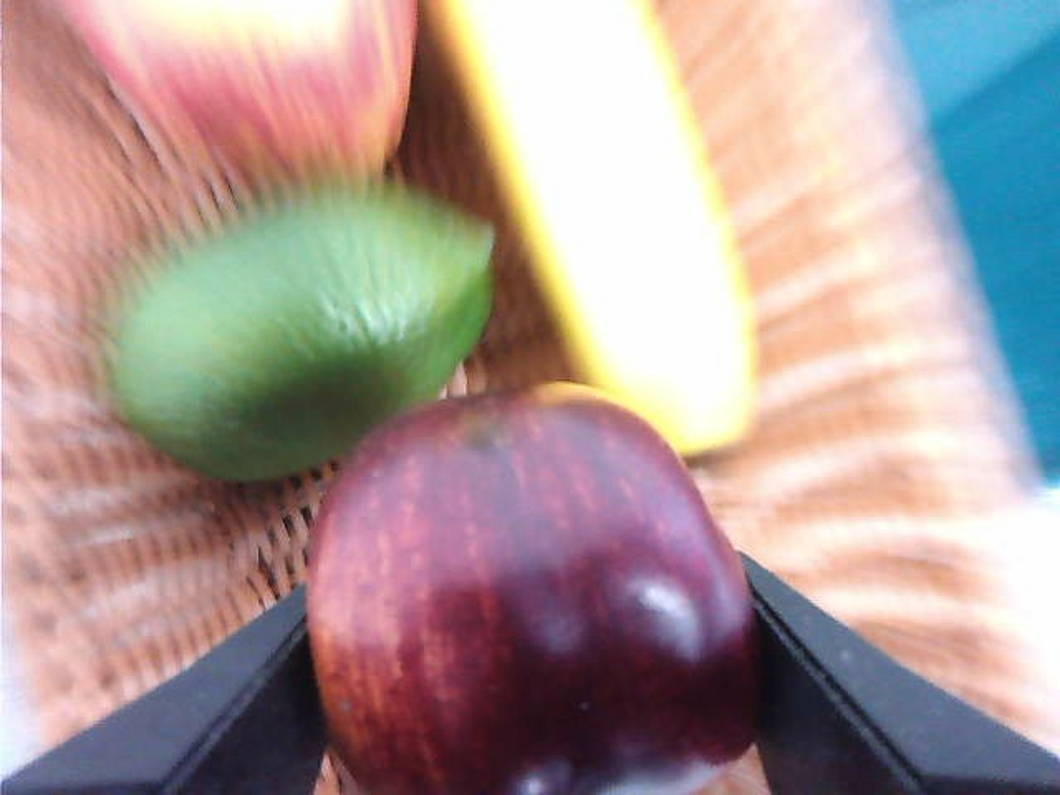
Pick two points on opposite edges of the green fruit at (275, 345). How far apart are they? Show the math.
Actual size ~ 8.5 cm
Edge pixels: (125, 415), (491, 245)
Size in pixels = sqrt((491 - 125)**2 + (415 - 245)**2) = 404 px
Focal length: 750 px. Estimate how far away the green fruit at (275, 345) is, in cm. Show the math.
Distance from the camera = focal length * actual size / size in pixels = 750 * 8.5 / 404 = 15.8 cm
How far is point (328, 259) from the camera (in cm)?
14.8
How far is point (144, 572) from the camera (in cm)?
16.3
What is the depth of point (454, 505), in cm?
9.3
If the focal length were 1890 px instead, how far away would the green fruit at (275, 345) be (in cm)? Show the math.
Distance from the camera = focal length * actual size / size in pixels = 1890 * 8.5 / 404 = 39.8 cm
